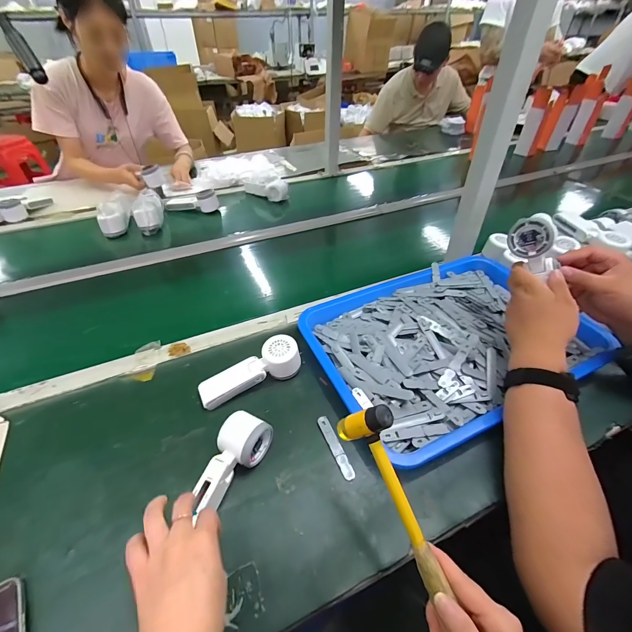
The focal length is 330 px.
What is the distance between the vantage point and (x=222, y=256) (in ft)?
5.532

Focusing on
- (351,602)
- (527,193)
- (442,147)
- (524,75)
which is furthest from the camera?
(442,147)

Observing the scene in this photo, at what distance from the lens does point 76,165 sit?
121.4cm

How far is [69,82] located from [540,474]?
1614 mm

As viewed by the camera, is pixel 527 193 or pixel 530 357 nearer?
pixel 530 357

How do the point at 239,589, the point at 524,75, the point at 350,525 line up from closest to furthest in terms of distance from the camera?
the point at 239,589
the point at 350,525
the point at 524,75

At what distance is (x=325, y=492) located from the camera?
0.420 meters

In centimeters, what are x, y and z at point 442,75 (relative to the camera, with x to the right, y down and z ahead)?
(67.3, -128.0, 173.4)

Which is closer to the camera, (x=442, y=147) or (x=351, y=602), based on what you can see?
(x=351, y=602)

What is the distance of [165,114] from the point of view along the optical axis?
129.2 cm

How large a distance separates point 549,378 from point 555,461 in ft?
0.327

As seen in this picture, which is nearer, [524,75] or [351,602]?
[524,75]

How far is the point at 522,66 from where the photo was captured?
1.660 ft

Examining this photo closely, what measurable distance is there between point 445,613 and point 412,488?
0.141m

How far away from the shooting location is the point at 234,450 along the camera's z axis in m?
0.422

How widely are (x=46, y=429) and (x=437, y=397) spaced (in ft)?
1.886

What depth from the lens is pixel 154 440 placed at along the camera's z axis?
0.468 metres

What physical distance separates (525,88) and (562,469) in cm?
56.9

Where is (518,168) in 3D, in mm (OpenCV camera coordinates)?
(917, -666, 1474)

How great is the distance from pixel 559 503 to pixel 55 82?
1.639m

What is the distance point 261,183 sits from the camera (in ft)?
3.565

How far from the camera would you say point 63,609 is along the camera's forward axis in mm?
337

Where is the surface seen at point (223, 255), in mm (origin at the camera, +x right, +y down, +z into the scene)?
(-482, -315, 1689)
